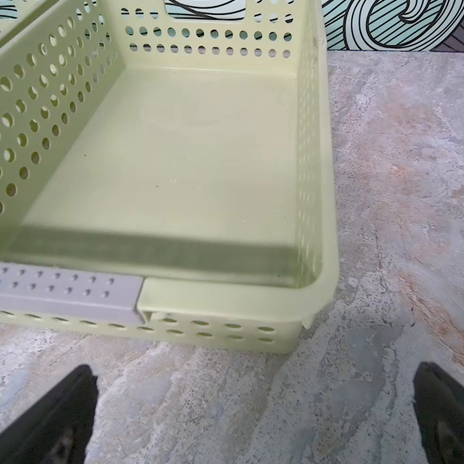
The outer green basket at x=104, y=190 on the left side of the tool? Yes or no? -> Yes
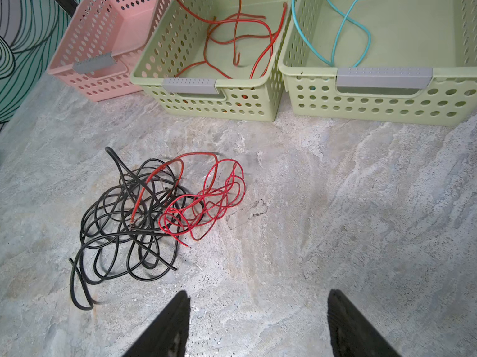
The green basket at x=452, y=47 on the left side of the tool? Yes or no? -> No
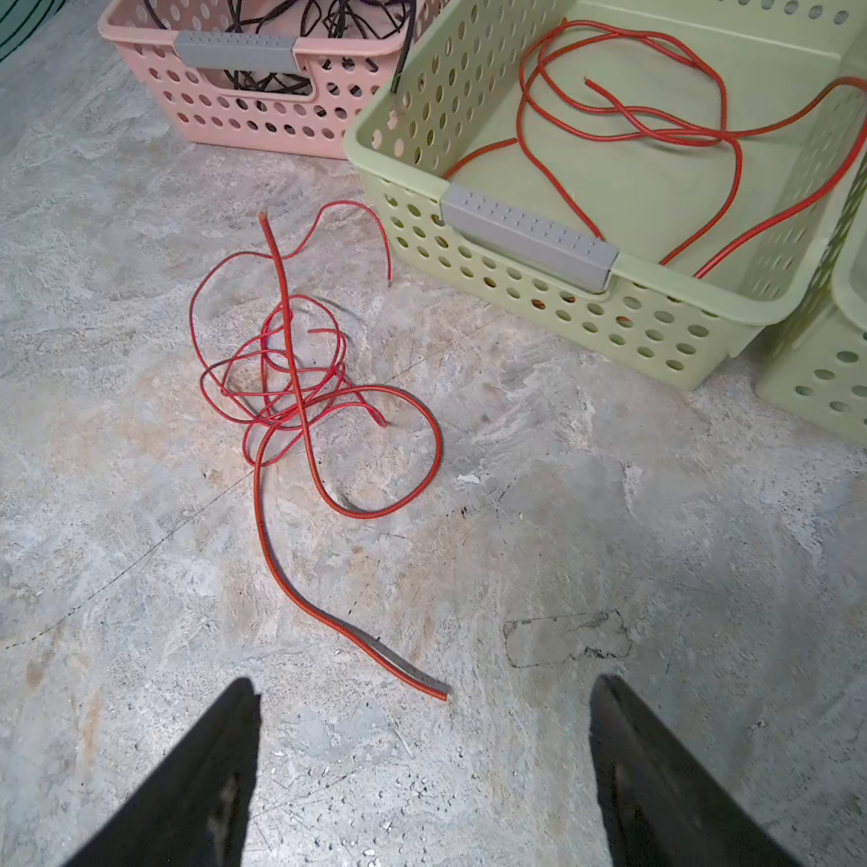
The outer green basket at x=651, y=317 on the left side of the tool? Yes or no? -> No
